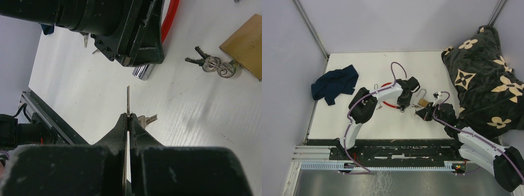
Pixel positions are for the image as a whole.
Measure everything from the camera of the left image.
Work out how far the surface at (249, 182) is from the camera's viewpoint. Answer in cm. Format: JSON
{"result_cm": 16.0}
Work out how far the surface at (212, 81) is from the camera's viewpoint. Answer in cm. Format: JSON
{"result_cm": 19.5}
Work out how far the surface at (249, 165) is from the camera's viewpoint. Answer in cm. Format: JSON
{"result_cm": 16.1}
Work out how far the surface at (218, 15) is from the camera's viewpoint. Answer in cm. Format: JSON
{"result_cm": 19.8}
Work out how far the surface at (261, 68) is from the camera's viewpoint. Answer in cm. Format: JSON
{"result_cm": 15.2}
